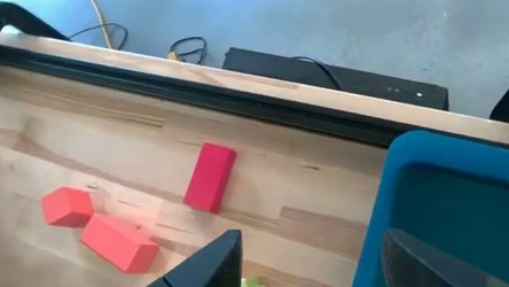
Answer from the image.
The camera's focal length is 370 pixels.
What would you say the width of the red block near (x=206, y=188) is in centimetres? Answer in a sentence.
The true width of the red block near (x=206, y=188) is 3.2 centimetres.

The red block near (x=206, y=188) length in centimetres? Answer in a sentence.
In the real world, the longest dimension of the red block near (x=206, y=188) is about 6.1 centimetres.

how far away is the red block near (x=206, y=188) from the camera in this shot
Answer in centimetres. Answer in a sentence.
Measured from the camera, the red block near (x=206, y=188) is 33.7 centimetres away.

